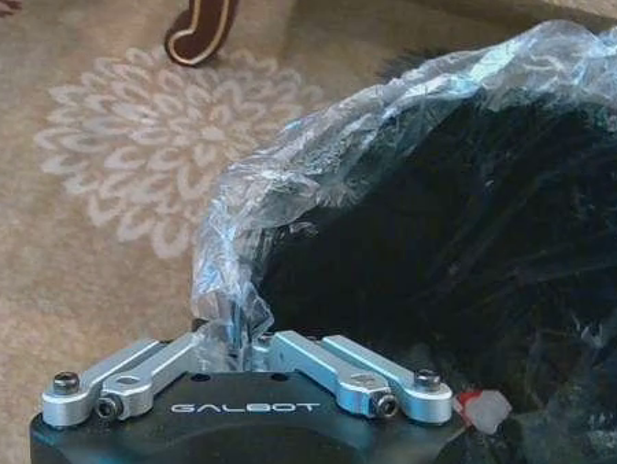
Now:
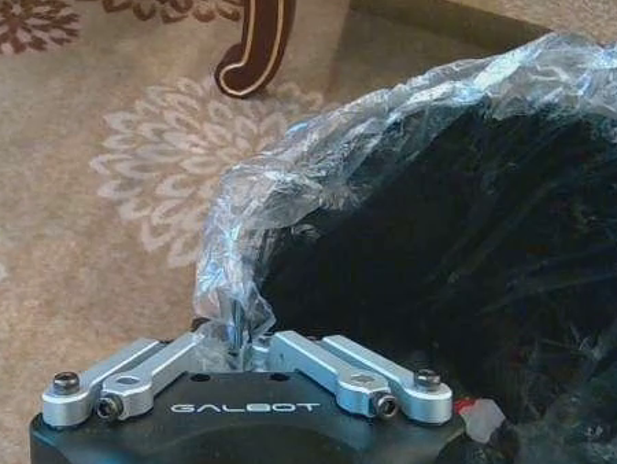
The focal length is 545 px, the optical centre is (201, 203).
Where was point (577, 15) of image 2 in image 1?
out of view
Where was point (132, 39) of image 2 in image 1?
[78, 9]
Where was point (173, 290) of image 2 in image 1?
[123, 264]
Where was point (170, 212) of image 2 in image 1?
[119, 184]
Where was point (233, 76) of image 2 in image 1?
[183, 44]
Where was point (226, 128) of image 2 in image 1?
[178, 97]
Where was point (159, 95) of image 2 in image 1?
[107, 66]
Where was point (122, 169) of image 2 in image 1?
[68, 143]
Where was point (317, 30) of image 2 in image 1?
out of view
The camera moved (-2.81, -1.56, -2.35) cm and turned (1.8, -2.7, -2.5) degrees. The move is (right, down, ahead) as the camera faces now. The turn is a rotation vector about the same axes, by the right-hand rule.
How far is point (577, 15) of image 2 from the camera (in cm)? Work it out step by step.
Same point in image 1: out of view, so can't triangulate
Estimated depth ≈ 134.4 cm
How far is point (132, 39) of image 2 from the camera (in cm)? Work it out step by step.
Same point in image 1: (78, 9)
Lens distortion: small
Without the rotation = (78, 9) rotated by (-1.8, 2.7, 2.5) degrees = (114, 25)
Disparity in x = 114 - 132 = -18 px
Pixels from centre = 114 - 201 = -87 px
Depth = (focal length × move right - pixels from centre × move ahead) / disparity = (545 × (-2.81) - (-87) × (-2.35)) / (-18) = (-1531.45 - 204.45) / (-18) = -1735.9 / (-18) = 96.4 cm
